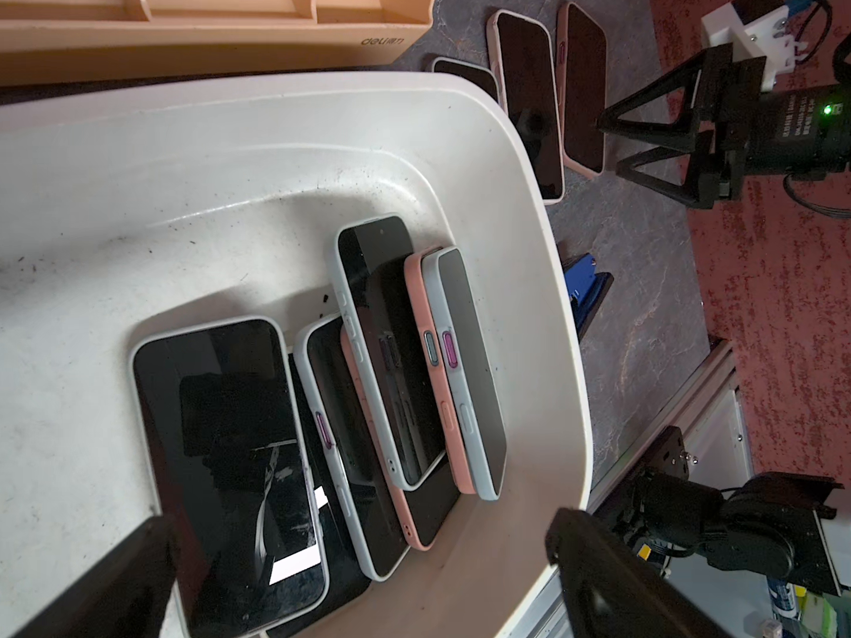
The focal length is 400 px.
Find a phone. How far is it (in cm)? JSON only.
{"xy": [212, 385], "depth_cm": 19.8}
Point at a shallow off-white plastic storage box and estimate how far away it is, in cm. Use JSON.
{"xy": [24, 235], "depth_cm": 16.7}
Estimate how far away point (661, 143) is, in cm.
31.8
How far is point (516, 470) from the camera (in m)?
0.299
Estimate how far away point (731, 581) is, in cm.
56.8
